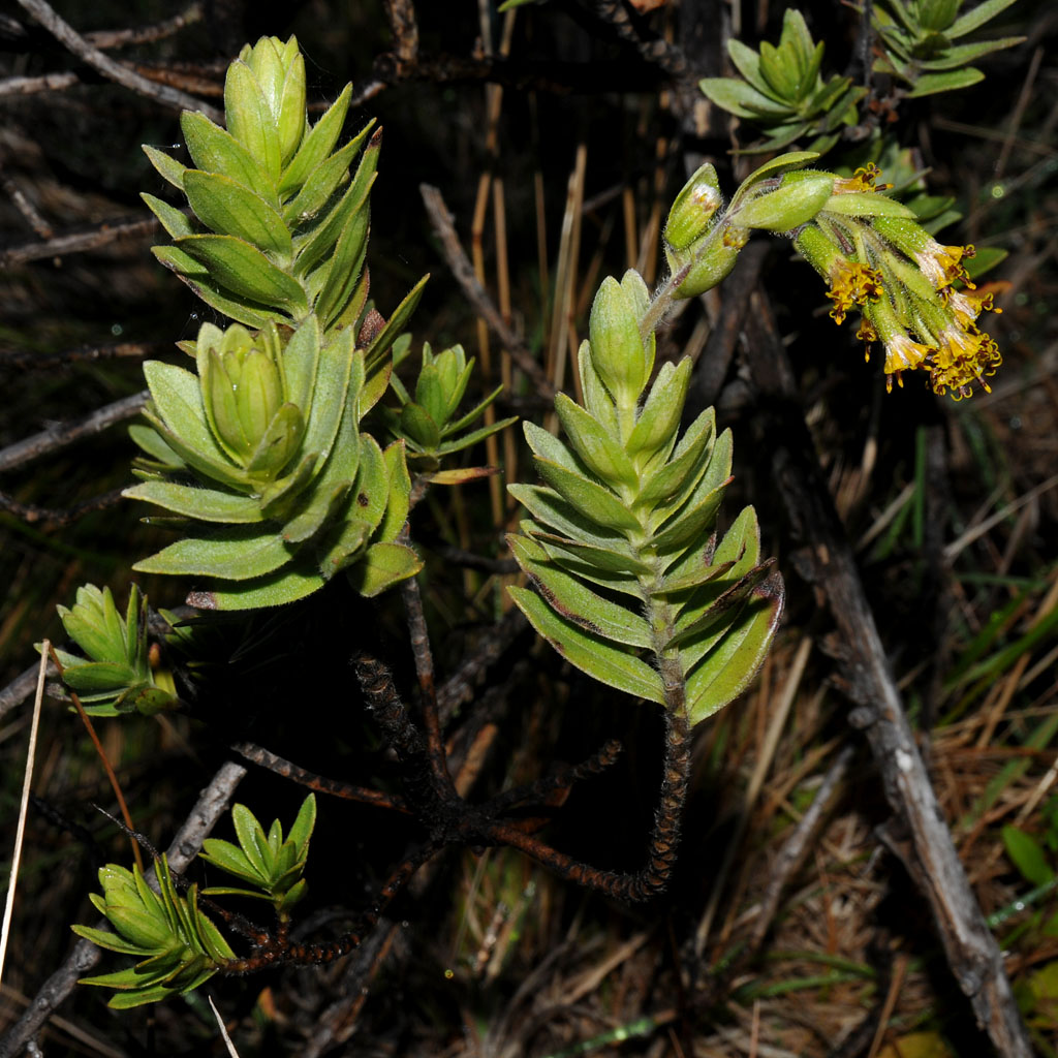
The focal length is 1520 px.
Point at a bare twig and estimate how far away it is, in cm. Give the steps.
Location: (426, 680)
Endpoints: (408, 579), (442, 786)
Size in pixels = √((442 - 408)² + (786 - 579)²) = 210 px
Actual size ≈ 5.3 cm
Distance = focal length · actual size / size in pixels = 1520 · 5.3 / 210 = 38.4 cm
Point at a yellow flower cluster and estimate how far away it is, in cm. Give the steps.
Location: (904, 293)
Endpoints: (828, 211), (988, 391)
Size in pixels = √((988 - 828)² + (391 - 211)²) = 241 px
Actual size ≈ 5.6 cm
Distance = focal length · actual size / size in pixels = 1520 · 5.6 / 241 = 35.3 cm
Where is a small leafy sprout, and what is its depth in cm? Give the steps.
Location: (786, 91)
Endpoints: (732, 59), (856, 121)
Size in pixels = √((856 - 732)² + (121 - 59)²) = 139 px
Actual size ≈ 4.2 cm
Distance = focal length · actual size / size in pixels = 1520 · 4.2 / 139 = 45.9 cm
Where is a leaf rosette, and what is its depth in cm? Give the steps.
Location: (276, 206)
Endpoints: (235, 62), (368, 367)
Size in pixels = √((368 - 235)² + (367 - 62)²) = 333 px
Actual size ≈ 7.3 cm
Distance = focal length · actual size / size in pixels = 1520 · 7.3 / 333 = 33.3 cm
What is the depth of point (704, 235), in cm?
33.7
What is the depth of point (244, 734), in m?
0.399
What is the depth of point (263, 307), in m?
0.349
